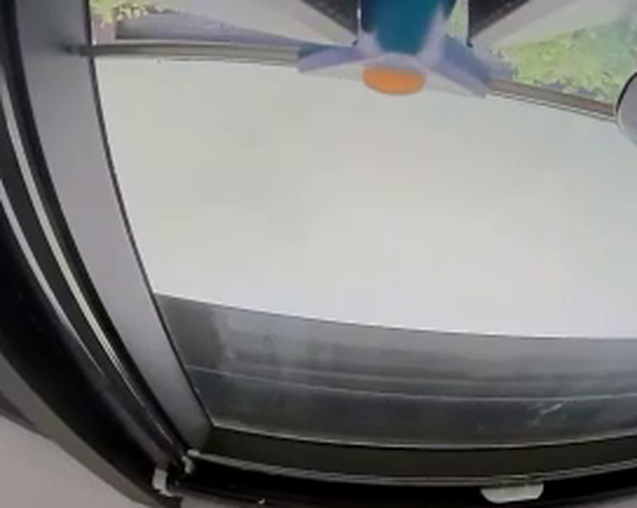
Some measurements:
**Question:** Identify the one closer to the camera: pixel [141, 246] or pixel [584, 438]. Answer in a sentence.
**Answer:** Pixel [141, 246] is nearer the lens.

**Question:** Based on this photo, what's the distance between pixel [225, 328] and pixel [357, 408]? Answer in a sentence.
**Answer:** That's roughly 18.2cm.

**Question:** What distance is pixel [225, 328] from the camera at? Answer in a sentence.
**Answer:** That's 34.9cm.

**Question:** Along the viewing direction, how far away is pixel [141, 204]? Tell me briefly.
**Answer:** Close to 26.9cm.

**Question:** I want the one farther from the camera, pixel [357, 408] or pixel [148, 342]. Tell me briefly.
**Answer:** Pixel [357, 408].

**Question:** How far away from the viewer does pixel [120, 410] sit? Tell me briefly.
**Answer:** 30.3cm, roughly.

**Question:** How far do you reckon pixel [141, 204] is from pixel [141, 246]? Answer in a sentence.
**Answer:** I'd say 4.3cm.

